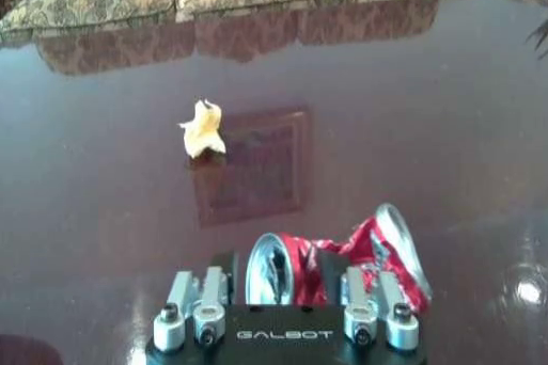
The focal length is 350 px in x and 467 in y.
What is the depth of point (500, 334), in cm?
23.9
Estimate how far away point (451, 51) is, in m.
0.572
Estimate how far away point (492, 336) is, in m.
0.238
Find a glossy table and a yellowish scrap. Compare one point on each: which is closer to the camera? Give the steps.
Glossy table: at (71, 211), depth ≈ 34.6 cm
Yellowish scrap: at (202, 130), depth ≈ 39.7 cm
Comparison: 34.6 < 39.7
Closer: glossy table
